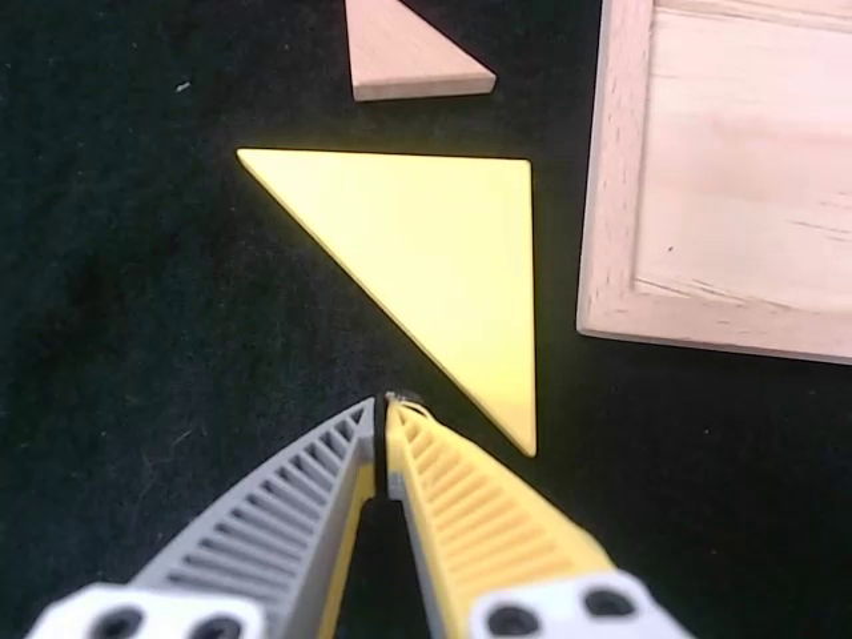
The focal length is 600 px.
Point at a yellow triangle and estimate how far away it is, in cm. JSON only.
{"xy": [426, 266], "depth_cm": 14.1}
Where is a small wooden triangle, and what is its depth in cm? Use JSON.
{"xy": [406, 60], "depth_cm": 14.8}
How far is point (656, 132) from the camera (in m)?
0.146
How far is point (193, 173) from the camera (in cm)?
14.4
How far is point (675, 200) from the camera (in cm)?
14.4
